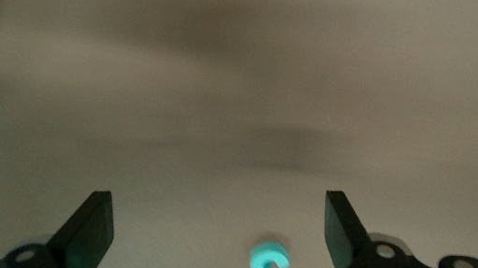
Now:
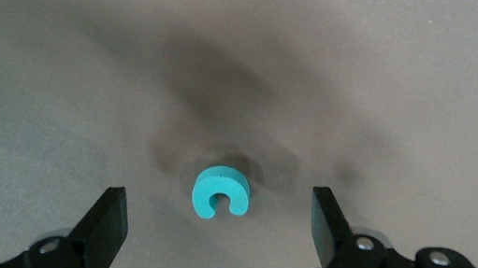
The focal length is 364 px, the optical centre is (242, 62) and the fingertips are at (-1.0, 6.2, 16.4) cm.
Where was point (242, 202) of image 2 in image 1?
[285, 263]
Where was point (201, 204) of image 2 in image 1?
out of view
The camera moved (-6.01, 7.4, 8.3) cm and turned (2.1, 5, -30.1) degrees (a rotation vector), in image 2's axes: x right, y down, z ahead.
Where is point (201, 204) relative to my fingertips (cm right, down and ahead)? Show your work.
Same point in image 1: out of view, so can't triangulate
Depth by eye: about 15.4 cm
Right of the camera = (x - centre x) * depth / focal length = (201 - 242) * 15.4 / 364 = -1.7 cm
Down from the camera = (y - centre y) * depth / focal length = (204 - 62) * 15.4 / 364 = 6.0 cm
Offset = (right, down, depth) - fingertips = (-1.7, 6.0, 15.4) - (-1.0, 6.2, 16.4) = (-0.7, -0.2, -1.0) cm
Would the fingertips close on that exact spot? yes
